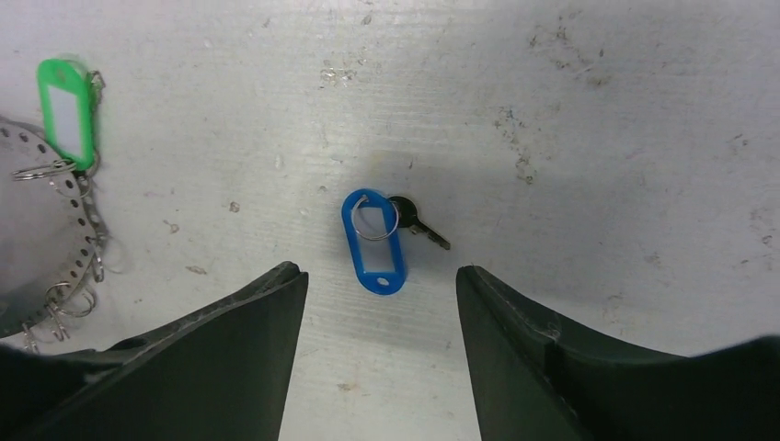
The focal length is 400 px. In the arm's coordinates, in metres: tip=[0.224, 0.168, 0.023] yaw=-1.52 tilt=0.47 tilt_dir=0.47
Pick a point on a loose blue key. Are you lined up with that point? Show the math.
Loose blue key: at (372, 241)
Going straight down, the gripper lands at: (389, 243)
Offset right in the image ≈ -0.007 m
Offset up in the image ≈ 0.000 m
Image right, in the arm's axes = (cos(yaw), sin(yaw)) = (cos(-1.52), sin(-1.52)) = (0.051, -0.999)
Image up, in the arm's axes = (-sin(yaw), cos(yaw)) = (0.999, 0.051)
Move = offset right × image right + offset up × image up = -0.007 × (0.051, -0.999) + 0.000 × (0.999, 0.051) = (0.000, 0.007) m
New position = tip + move = (0.224, 0.168) + (0.000, 0.007) = (0.224, 0.175) m
Distance to move = √(0.000² + 0.007²) = 0.007 m
Lined up (within 0.02 m)? 0.007 < 0.02, so yes
